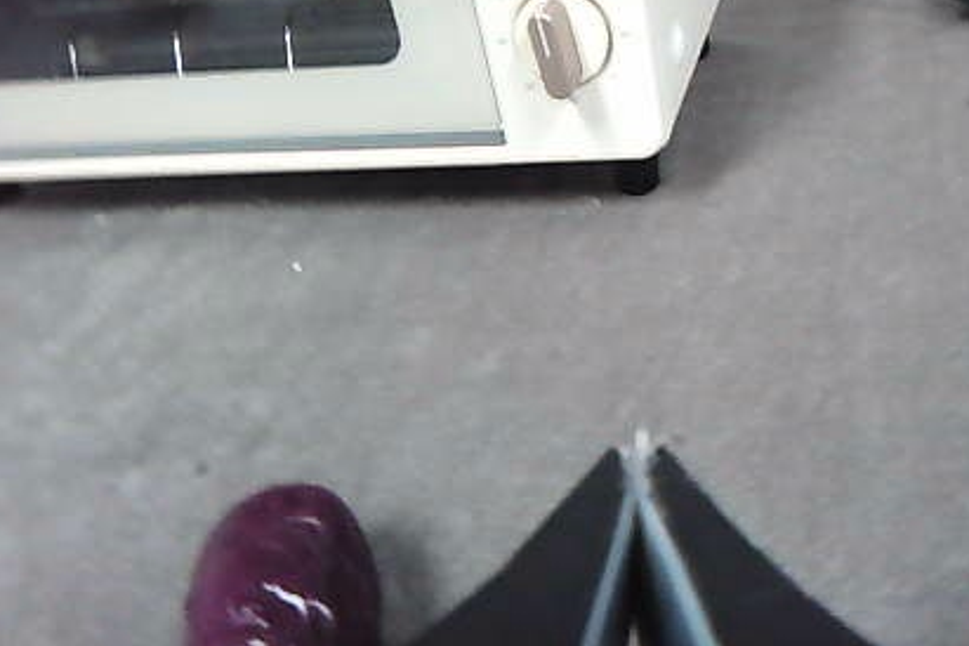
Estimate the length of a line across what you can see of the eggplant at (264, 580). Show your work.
Real size ≈ 4.3 cm
Edge pixels: (190, 582), (378, 577)
Apparent size = sqrt((378 - 190)^2 + (582 - 577)^2) = 188 px
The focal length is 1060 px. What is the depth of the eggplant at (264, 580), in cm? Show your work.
Distance = focal length * real size / apparent size = 1060 * 4.3 / 188 = 24.2 cm
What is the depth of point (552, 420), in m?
0.333
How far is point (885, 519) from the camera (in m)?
0.282
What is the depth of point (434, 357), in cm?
36.9
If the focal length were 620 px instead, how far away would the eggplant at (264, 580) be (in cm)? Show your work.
Distance = focal length * real size / apparent size = 620 * 4.3 / 188 = 14.2 cm
